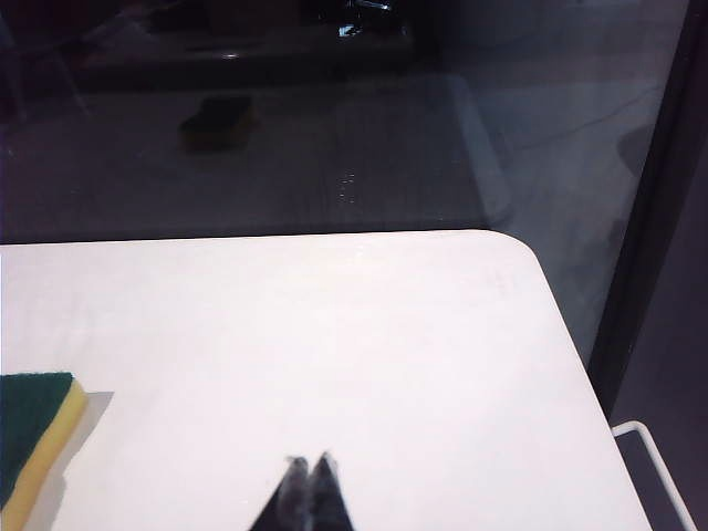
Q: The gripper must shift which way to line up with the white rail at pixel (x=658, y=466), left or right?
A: Right, that's it.
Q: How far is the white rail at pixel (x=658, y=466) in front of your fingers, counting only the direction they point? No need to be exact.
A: About 13 centimeters along the axis.
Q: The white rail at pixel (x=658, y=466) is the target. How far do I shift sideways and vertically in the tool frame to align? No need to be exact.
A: Move the gripper 18 centimeters to the right and 18 centimeters down.
